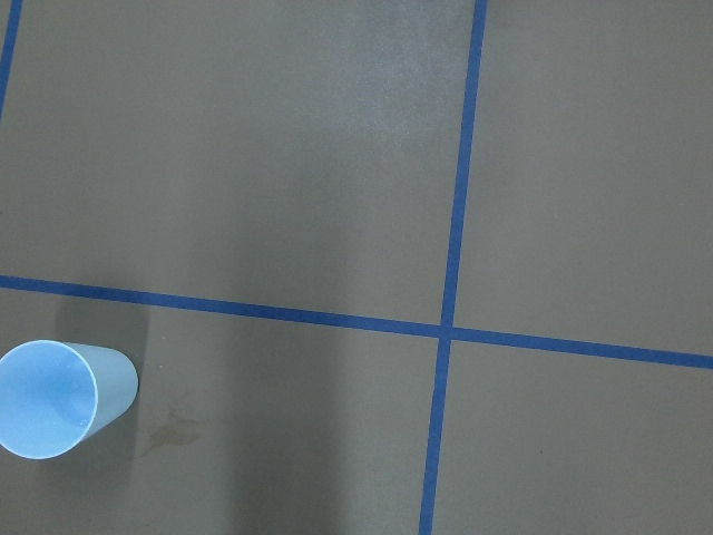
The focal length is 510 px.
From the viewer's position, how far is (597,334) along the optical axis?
1.342 ft

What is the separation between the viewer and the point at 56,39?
17.41 inches

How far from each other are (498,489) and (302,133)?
12.88 inches

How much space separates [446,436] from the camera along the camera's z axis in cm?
40.6

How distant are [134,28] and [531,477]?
0.496 m

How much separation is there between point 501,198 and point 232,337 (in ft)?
0.809

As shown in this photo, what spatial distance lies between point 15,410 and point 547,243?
0.414 meters

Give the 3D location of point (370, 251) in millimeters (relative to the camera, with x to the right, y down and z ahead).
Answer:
(11, -12, 419)

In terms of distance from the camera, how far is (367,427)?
0.409 m

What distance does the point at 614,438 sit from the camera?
0.403 m

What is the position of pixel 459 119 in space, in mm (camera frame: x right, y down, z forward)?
(85, -121, 425)

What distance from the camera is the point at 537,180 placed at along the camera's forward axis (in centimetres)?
42.0

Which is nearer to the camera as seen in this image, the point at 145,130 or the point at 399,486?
the point at 399,486

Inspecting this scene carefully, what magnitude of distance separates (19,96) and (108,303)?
19.7cm

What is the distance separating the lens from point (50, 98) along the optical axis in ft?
1.437

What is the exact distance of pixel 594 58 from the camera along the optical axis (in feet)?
1.396

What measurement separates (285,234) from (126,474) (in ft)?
0.758

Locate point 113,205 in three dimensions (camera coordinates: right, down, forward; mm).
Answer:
(-203, -50, 429)

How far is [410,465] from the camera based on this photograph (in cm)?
40.5
